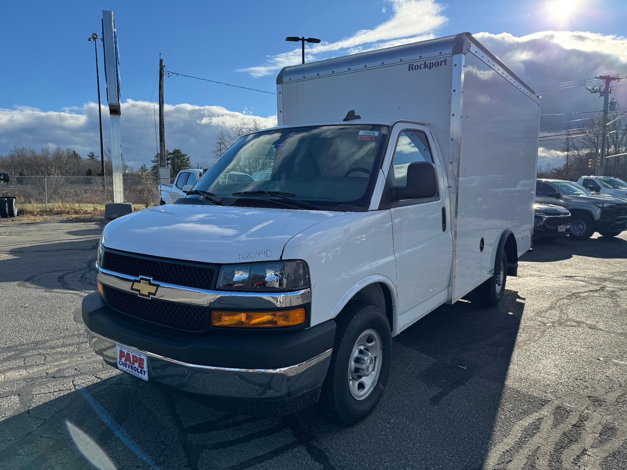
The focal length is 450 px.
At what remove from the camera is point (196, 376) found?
245 cm

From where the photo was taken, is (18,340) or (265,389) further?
(18,340)

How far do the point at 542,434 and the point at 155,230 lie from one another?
2.94m

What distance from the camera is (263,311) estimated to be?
8.04 feet

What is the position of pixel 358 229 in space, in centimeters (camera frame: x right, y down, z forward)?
(29, -4, 296)

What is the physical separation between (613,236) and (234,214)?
1514 centimetres

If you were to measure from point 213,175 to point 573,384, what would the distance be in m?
3.63

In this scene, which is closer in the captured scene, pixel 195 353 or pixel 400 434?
pixel 195 353

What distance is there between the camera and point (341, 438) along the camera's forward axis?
2.96m

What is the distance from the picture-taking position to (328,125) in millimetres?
3928

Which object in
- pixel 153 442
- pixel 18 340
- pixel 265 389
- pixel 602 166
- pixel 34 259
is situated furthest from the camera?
pixel 602 166

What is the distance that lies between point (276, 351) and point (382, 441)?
1.14 metres

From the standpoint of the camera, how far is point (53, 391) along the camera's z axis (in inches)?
139

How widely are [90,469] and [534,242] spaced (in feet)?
41.4

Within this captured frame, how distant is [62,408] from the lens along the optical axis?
10.8ft

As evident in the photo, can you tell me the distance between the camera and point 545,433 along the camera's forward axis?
10.1 feet

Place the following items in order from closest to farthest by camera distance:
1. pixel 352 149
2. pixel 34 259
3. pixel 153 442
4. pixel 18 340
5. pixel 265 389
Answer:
1. pixel 265 389
2. pixel 153 442
3. pixel 352 149
4. pixel 18 340
5. pixel 34 259

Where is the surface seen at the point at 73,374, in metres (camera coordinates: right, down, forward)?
(-2.04, 1.19, 3.84)

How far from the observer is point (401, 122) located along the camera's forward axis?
3830 millimetres

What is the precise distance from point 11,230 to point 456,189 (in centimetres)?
1474

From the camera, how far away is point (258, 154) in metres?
4.12

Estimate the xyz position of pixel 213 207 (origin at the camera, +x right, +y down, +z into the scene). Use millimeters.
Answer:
(-737, -206, 3320)

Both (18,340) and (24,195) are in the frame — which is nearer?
(18,340)
